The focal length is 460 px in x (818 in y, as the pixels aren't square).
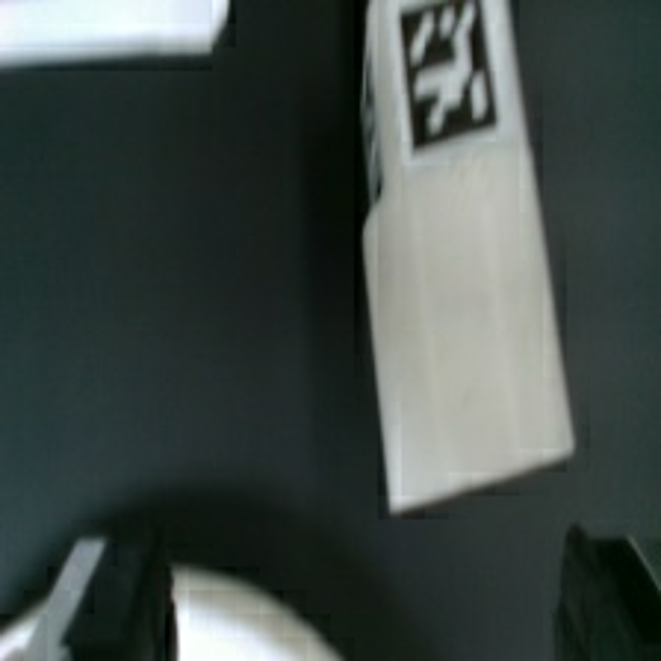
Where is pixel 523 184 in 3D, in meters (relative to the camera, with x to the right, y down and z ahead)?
(0.042, -0.018, 0.104)

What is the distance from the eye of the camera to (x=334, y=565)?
5.43 inches

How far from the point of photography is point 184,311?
5.51 inches

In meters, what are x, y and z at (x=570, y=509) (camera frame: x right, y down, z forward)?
(0.071, 0.031, 0.140)

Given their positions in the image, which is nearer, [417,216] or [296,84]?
[417,216]

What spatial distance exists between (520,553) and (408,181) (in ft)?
0.252

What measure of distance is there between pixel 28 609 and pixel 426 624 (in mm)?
116

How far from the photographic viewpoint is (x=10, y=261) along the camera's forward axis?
13.9 cm

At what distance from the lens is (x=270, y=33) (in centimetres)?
14.3

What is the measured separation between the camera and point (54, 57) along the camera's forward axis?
14.1 centimetres

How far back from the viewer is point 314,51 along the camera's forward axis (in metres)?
0.144

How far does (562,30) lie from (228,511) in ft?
0.433

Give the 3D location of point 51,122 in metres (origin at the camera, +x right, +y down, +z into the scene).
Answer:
(-0.085, -0.034, 0.140)

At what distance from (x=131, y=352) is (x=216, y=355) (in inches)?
0.99

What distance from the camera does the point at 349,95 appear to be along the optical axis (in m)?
0.144

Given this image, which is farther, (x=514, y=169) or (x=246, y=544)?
(x=246, y=544)

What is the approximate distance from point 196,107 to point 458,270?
0.086m

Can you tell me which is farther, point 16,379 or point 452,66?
point 16,379

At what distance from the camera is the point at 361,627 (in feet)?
0.450

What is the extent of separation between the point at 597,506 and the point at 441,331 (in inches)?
2.94

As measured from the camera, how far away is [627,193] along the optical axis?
5.71 inches
